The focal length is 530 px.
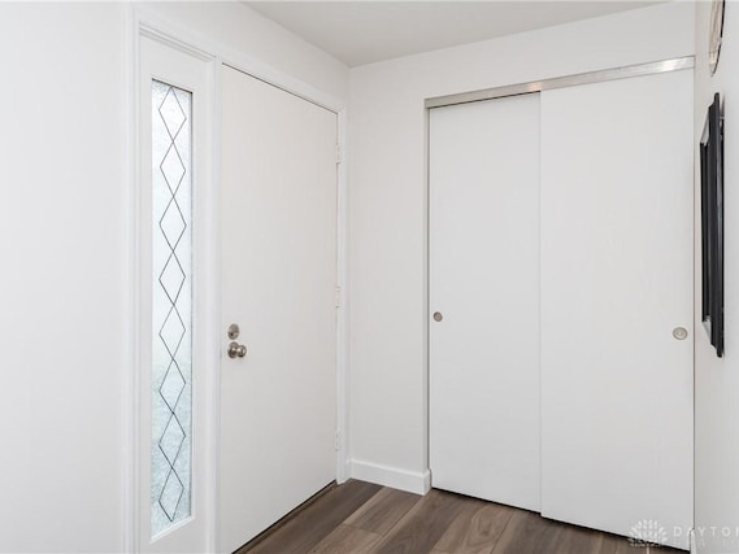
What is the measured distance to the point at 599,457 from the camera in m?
2.52

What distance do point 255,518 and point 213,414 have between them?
0.61 meters

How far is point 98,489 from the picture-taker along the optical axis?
173cm

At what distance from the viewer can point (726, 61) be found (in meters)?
1.22

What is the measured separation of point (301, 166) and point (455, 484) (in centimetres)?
189

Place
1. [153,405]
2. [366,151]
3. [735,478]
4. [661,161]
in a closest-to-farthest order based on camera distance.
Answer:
[735,478]
[153,405]
[661,161]
[366,151]

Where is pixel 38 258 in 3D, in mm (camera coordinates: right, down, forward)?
(-970, -53, 1541)

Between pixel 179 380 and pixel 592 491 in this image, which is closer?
pixel 179 380

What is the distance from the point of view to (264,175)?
2427mm

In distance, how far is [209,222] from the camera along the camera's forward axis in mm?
2126

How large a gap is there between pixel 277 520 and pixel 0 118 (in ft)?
6.71

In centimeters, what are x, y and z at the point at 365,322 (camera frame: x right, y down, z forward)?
(-2, 26, 309)

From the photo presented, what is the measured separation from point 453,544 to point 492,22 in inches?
94.9

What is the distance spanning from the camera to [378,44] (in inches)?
109

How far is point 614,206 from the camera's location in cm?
244

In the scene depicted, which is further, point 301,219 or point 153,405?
point 301,219

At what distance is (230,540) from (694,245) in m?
2.35

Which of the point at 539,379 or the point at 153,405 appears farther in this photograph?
the point at 539,379

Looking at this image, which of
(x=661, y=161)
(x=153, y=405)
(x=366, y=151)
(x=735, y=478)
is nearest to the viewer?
(x=735, y=478)

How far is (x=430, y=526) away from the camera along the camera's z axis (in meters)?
2.58

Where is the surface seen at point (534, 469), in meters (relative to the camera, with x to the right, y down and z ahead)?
(0.83, 0.97, 2.72)

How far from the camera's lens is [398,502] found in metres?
2.82

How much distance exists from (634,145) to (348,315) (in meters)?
1.68
